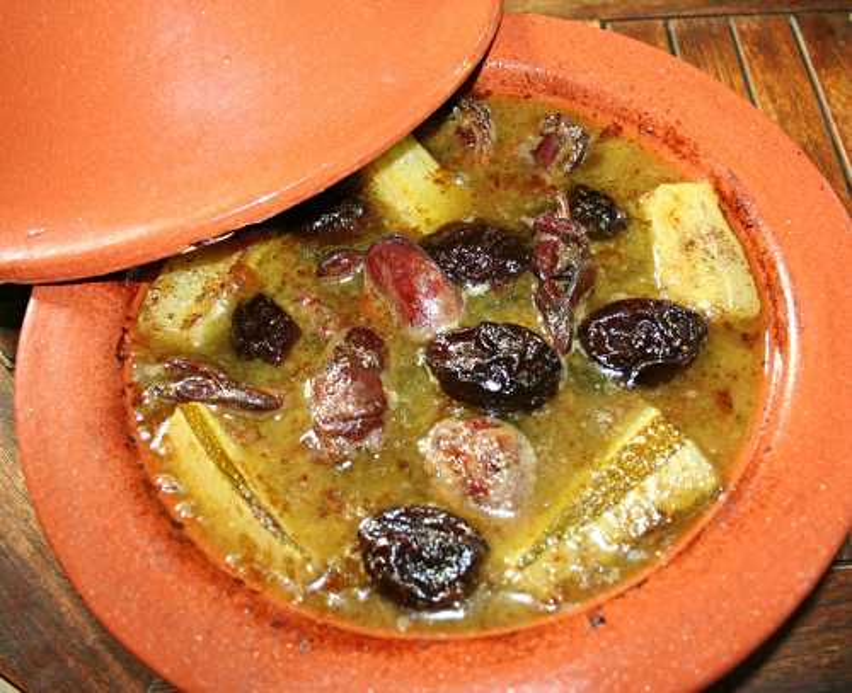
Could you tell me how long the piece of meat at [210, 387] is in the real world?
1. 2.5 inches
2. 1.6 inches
2

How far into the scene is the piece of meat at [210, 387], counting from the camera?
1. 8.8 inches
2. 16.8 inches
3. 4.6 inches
2

